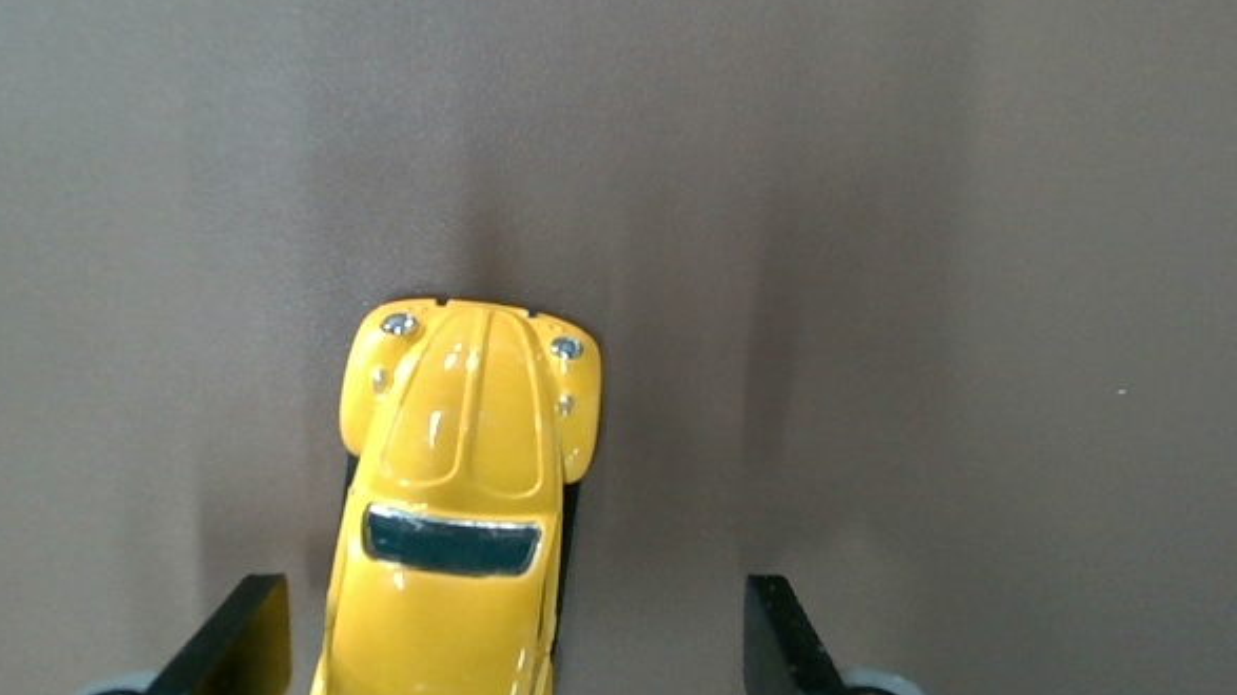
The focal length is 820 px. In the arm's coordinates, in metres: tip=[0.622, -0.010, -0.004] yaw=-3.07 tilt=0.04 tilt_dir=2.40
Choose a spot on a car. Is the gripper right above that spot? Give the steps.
Car: at (445, 559)
Going straight down, the gripper lands at: (517, 593)
Gap right in the picture ≈ -0.011 m
Gap up in the picture ≈ 0.020 m
Picture right, in the arm's axes = (cos(yaw), sin(yaw)) = (cos(-3.07), sin(-3.07)) = (-0.997, -0.072)
Picture up, in the arm's axes = (-sin(yaw), cos(yaw)) = (0.072, -0.997)
Move = gap right · picture right + gap up · picture up = -0.011 · (-0.997, -0.072) + 0.020 · (0.072, -0.997) = (0.012, -0.019) m
Goal = tip + move = (0.622, -0.010) + (0.012, -0.019) = (0.634, -0.029) m
Distance to move = √(0.012² + (-0.019)²) = 0.022 m
Lined up (within 0.02 m)? 0.022 ≥ 0.02, so no
